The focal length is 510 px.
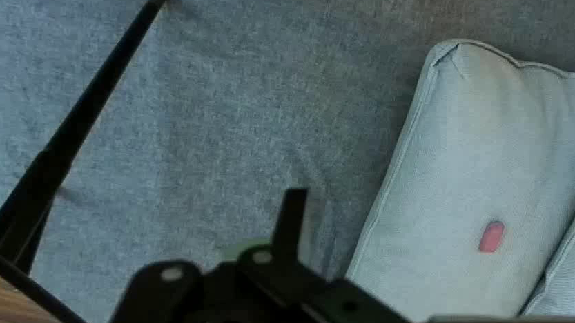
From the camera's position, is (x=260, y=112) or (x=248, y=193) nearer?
(x=260, y=112)

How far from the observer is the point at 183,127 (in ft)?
2.758

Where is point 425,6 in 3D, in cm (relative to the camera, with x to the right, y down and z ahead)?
(19.7, -22.3, 70.4)

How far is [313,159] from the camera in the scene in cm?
84.8

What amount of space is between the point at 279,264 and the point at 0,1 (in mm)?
818

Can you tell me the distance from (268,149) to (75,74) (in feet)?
1.031

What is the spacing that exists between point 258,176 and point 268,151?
53 millimetres

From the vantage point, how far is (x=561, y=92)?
0.627m

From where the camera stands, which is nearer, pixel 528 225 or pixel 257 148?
pixel 528 225

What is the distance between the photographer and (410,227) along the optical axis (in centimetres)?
71.4

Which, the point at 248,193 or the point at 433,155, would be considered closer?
the point at 433,155

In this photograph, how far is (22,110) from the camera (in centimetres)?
86.4

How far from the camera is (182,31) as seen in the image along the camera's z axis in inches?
29.94

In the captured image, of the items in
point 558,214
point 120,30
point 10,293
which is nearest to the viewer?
point 10,293

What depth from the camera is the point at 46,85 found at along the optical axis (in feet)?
2.743

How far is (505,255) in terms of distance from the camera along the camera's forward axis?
2.308ft

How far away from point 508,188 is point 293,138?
34.7cm

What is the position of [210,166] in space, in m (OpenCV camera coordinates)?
(-0.128, 0.008, 0.874)

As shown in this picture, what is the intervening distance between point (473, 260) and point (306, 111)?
340 mm

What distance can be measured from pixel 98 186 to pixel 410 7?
0.603m

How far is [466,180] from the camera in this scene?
644 mm

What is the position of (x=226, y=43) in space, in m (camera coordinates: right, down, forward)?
(-0.088, -0.175, 0.760)

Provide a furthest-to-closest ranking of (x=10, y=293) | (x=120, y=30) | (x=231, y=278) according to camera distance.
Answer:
(x=120, y=30)
(x=10, y=293)
(x=231, y=278)
